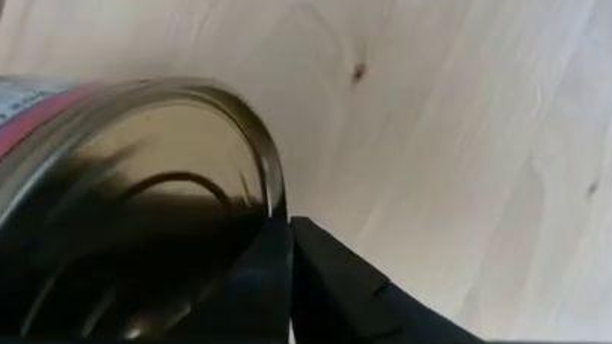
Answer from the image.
At what distance from the camera does the point at [561, 154] appear?
Answer: 12.4 cm.
depth of the point at [419, 208]
Answer: 12.4 cm.
Next: the point at [260, 113] or the point at [466, 325], which is closer to the camera?
Answer: The point at [260, 113].
Need to know how much deeper the point at [606, 301] is than the point at [149, 52].
Answer: 3.5 cm.
